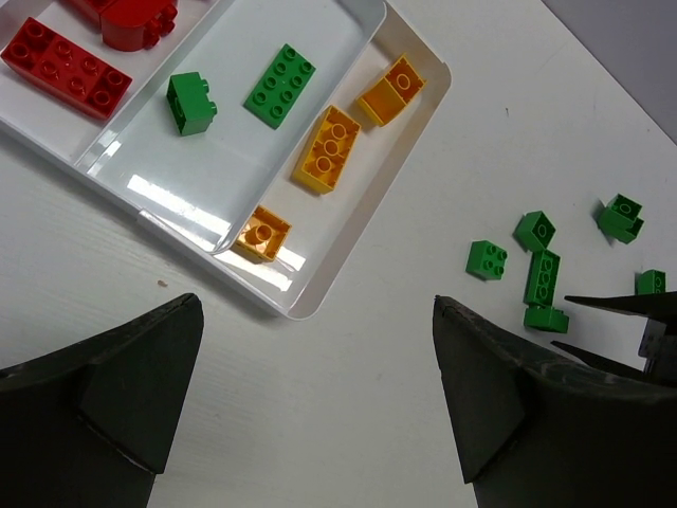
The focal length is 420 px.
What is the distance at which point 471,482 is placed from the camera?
4.25 inches

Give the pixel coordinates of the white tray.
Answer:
[417,102]

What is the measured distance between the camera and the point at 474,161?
1.443 feet

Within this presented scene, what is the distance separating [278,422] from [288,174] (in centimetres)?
19.9

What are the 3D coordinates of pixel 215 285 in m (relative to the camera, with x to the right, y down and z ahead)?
(-0.086, 0.020, 0.310)

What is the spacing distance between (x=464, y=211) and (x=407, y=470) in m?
0.257

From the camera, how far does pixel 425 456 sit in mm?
387

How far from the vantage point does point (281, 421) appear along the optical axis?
1.072 feet

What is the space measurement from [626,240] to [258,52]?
499mm

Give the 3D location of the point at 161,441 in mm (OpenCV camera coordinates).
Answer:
(-47, 51, 115)

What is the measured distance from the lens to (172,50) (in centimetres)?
30.3

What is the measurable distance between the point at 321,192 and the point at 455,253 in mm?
162

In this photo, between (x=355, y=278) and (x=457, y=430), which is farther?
(x=355, y=278)

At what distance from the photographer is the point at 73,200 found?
10.70 inches

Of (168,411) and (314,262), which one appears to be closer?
(168,411)

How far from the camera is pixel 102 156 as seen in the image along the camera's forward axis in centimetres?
27.8

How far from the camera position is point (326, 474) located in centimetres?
34.1

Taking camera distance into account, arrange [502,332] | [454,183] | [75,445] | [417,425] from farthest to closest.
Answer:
[454,183]
[417,425]
[502,332]
[75,445]
